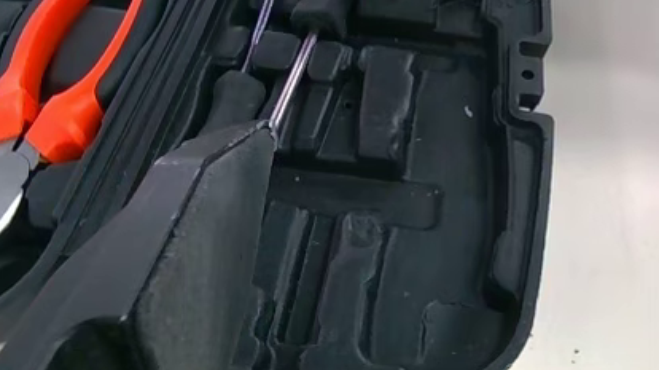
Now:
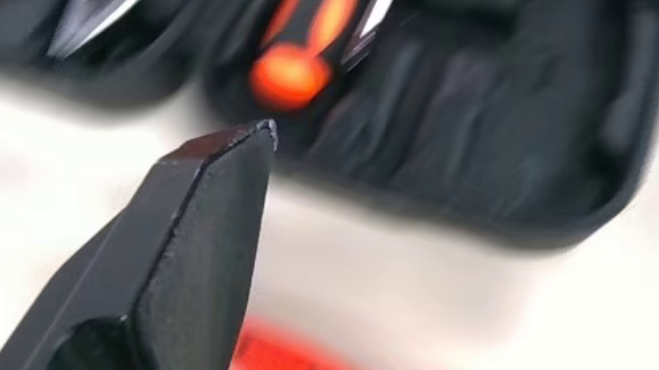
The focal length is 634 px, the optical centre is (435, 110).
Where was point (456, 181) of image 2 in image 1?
[361, 350]
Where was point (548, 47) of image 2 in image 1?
[435, 184]
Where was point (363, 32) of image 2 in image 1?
hidden
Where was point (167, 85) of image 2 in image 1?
hidden
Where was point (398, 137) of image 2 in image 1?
[299, 315]
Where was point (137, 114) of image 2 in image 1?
hidden
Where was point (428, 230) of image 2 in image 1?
out of view
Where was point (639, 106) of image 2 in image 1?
[523, 237]
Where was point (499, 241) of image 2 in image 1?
out of view
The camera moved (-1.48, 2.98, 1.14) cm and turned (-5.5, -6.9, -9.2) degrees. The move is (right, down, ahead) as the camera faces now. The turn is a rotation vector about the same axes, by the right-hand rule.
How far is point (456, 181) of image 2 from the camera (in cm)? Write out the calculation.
Same point in image 1: (361, 350)
Lens distortion: small
Without the rotation = (361, 350) rotated by (5.5, 6.9, 9.2) degrees = (407, 273)
Disparity in y = 273 - 181 = 92 px
Pixels from centre = 273 - 110 = 163 px
Depth = (focal length * move down - pixels from centre * move ahead) / disparity = (634 * 2.98 - 163 * 1.14) / 92 = (1889.32 - 185.82) / 92 = 1703.5 / 92 = 18.5 cm
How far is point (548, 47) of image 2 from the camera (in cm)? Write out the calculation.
Same point in image 1: (435, 184)
Lens distortion: small
Without the rotation = (435, 184) rotated by (5.5, 6.9, 9.2) degrees = (504, 128)
Disparity in y = 128 - 47 = 81 px
Pixels from centre = 128 - 110 = 18 px
Depth = (focal length * move down - pixels from centre * move ahead) / disparity = (634 * 2.98 - 18 * 1.14) / 81 = (1889.32 - 20.52) / 81 = 1868.8 / 81 = 23.1 cm
